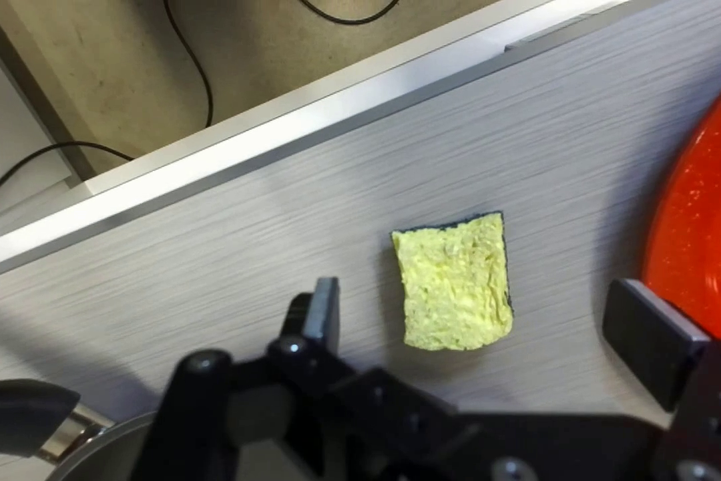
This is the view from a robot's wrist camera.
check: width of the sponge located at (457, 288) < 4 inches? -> yes
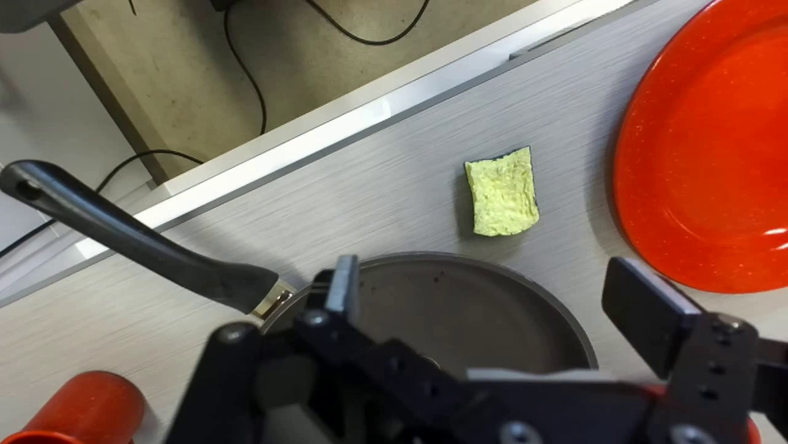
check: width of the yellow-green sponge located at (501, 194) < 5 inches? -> yes
